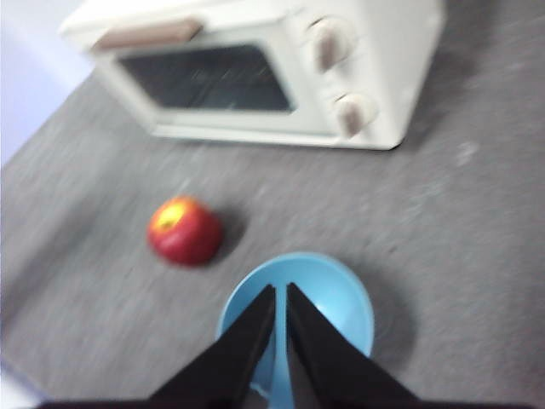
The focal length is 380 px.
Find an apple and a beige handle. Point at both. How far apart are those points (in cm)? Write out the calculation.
Apple: at (184, 230), depth ≈ 37.5 cm
Beige handle: at (180, 31), depth ≈ 32.8 cm
Offset across the image ≈ 17.3 cm
Depth offset = 37.5 - 32.8 = 4.7 cm
Straight-line distance = √(offset across the image² + depth offset²) = √(17.3² + 4.7²) = 17.9 cm
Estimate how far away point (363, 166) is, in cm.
41.4
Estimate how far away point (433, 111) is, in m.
0.422
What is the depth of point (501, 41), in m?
0.444
